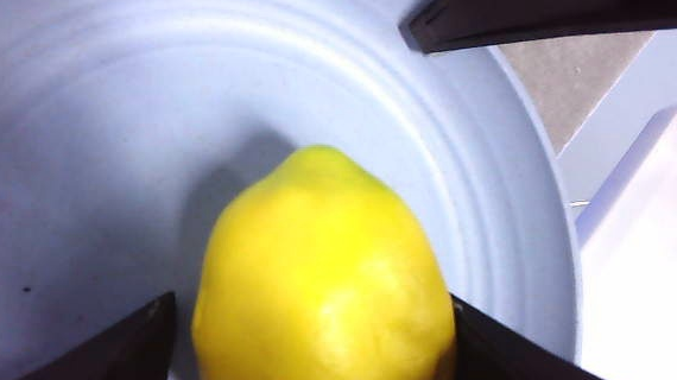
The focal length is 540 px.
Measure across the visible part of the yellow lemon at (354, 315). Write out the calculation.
Real span ≈ 5.1 cm
Edge pixels: (194, 315), (451, 315)
Span in pixels = 451 - 194 = 257 px
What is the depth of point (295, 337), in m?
0.09
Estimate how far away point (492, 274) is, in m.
0.18
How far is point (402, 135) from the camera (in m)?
0.18
